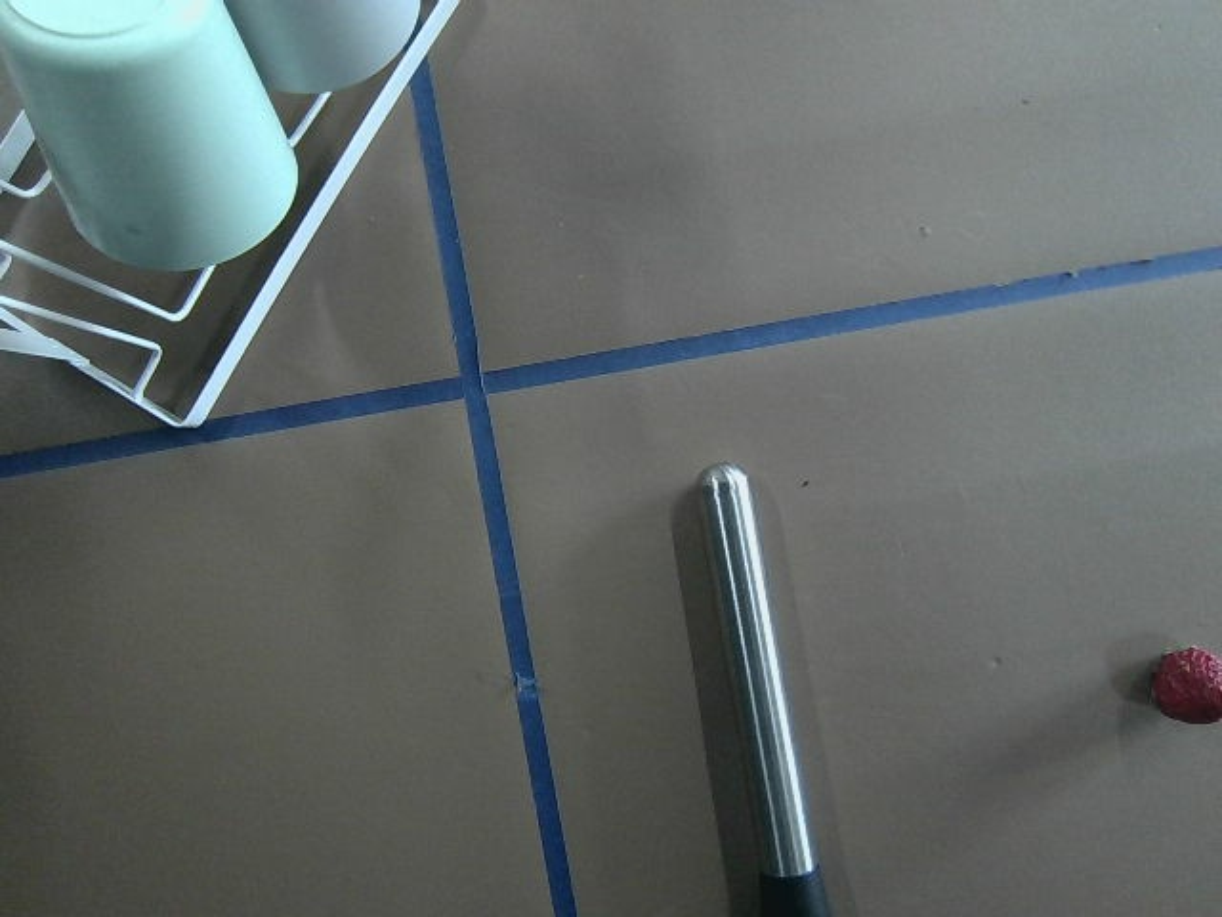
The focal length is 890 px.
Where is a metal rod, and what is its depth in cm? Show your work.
Position in the image: (732, 533)
Opposite edges: (721, 464), (791, 875)
Size in pixels = sqrt((791 - 721)**2 + (875 - 464)**2) = 417 px
Actual size ~ 17.4 cm
Depth = focal length * actual size / size in pixels = 890 * 17.4 / 417 = 37.1 cm
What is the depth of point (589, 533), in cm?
38.7
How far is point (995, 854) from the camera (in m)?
0.39
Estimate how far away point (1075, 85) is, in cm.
38.6
